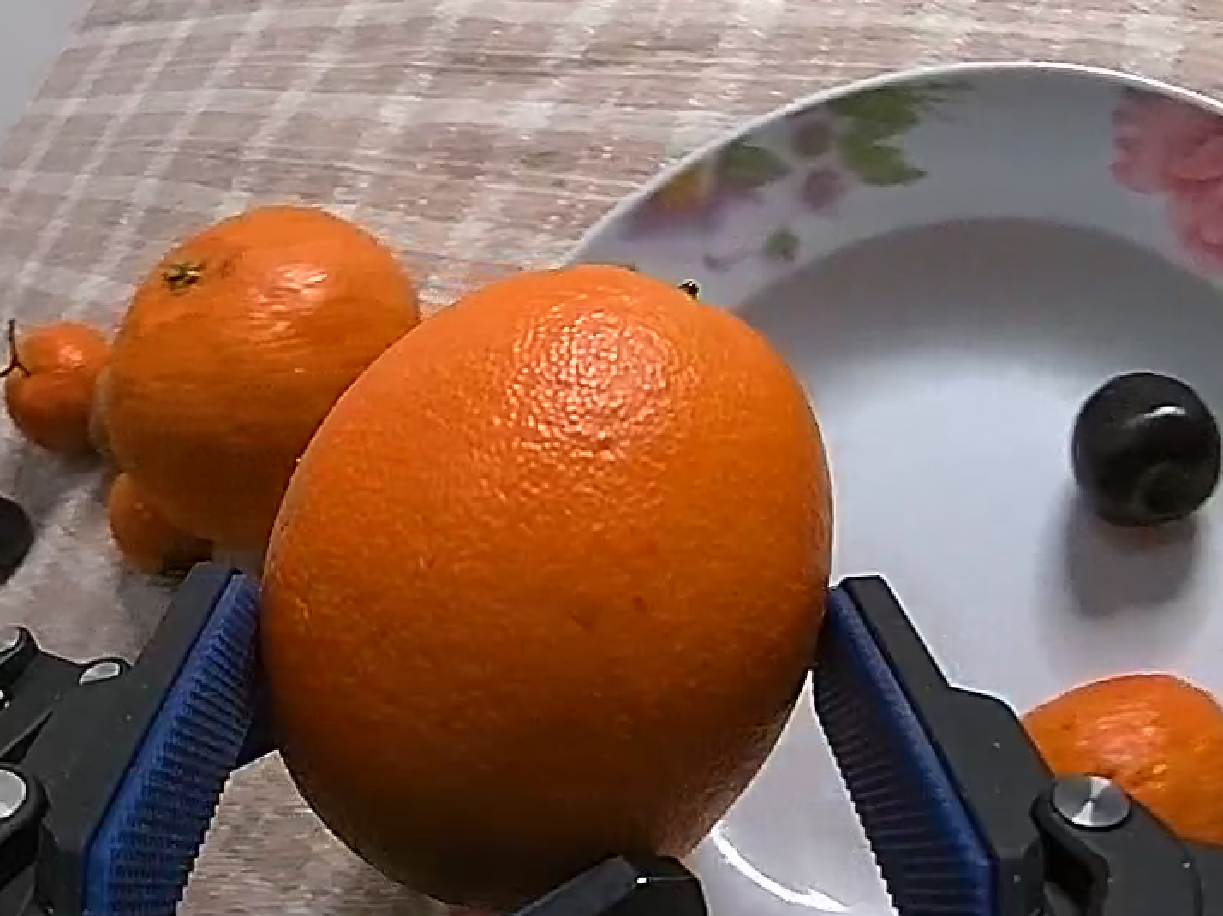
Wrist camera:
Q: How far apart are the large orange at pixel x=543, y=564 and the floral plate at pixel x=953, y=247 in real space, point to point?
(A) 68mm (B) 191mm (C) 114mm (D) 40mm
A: C
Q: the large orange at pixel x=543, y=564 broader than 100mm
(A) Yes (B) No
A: B
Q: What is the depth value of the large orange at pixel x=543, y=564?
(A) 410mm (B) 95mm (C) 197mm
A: B
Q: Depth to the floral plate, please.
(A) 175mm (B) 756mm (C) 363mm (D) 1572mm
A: A
